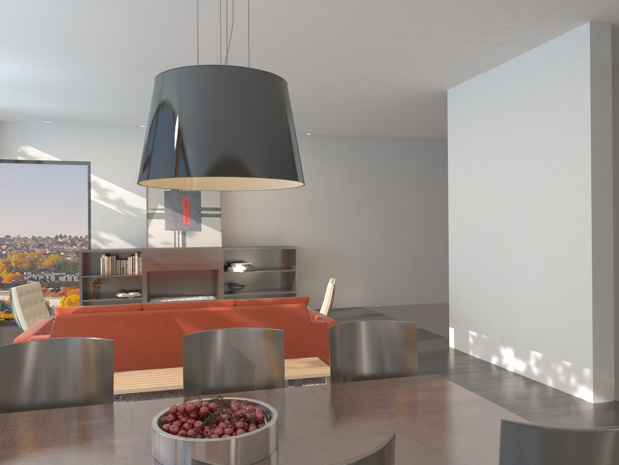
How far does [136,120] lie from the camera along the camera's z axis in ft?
27.2

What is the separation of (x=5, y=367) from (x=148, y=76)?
433 centimetres

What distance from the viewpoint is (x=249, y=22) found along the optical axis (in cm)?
439

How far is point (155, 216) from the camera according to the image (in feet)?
28.6

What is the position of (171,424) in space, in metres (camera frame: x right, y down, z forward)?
(-0.47, 0.67, 1.83)

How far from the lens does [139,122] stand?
330 inches

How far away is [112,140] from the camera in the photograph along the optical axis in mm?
8799

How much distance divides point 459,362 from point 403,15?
359 cm

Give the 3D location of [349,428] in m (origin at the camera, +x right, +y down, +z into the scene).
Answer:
(0.15, 0.74, 1.98)

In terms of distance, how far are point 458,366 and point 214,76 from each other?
15.8ft

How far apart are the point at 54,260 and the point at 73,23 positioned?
17.2 feet

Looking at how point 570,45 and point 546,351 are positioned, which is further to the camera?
point 546,351

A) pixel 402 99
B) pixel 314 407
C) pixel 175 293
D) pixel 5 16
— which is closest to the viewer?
pixel 314 407

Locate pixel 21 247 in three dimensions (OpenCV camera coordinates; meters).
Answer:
(-4.56, 0.32, 8.49)

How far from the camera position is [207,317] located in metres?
4.43

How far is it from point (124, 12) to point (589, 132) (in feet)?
12.7

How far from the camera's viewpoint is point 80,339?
2.42m

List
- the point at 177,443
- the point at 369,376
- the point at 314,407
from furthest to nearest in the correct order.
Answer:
the point at 369,376 > the point at 314,407 > the point at 177,443

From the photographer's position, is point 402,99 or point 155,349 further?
point 402,99

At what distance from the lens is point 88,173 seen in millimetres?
8738

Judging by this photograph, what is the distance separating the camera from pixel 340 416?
6.92ft

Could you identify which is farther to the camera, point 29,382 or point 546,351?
point 546,351

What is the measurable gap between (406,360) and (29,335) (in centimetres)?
305
